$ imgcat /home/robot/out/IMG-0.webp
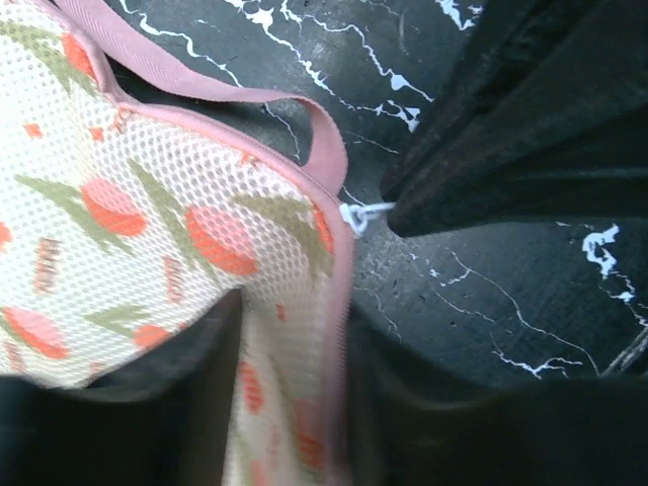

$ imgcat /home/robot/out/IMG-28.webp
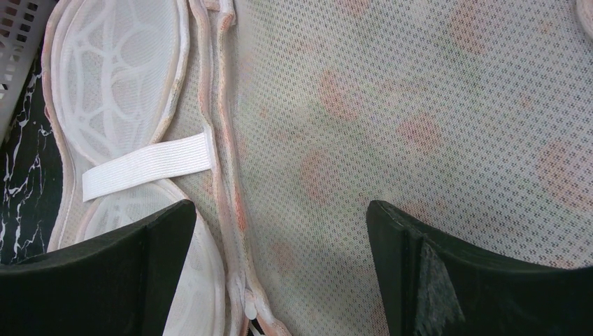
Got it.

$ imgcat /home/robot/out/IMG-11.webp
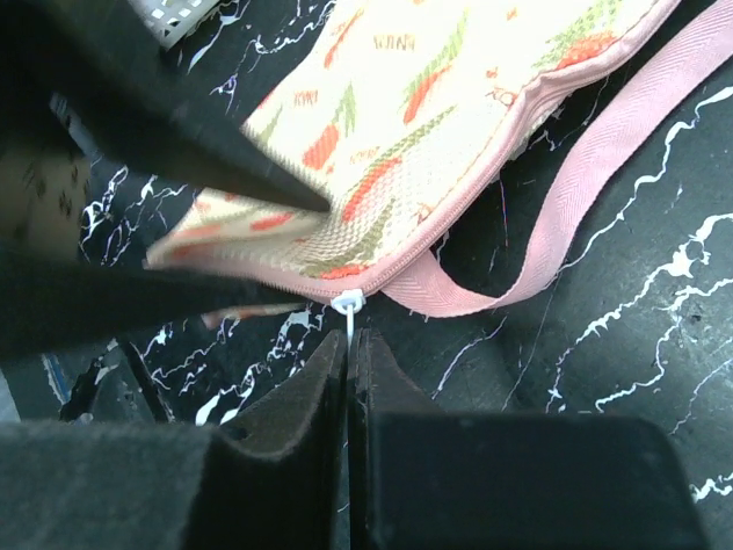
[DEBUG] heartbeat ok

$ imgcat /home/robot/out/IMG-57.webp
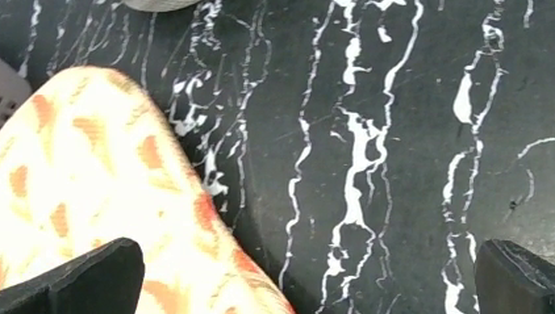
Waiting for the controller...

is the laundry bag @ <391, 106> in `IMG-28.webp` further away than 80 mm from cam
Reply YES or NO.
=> YES.
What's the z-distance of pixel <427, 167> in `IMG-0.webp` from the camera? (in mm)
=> 103 mm.
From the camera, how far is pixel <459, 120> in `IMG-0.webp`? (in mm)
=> 93 mm.
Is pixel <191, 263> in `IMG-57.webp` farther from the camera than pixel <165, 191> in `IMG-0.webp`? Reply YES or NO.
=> YES.
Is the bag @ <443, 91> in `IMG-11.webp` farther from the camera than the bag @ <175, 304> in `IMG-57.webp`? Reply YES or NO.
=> NO.
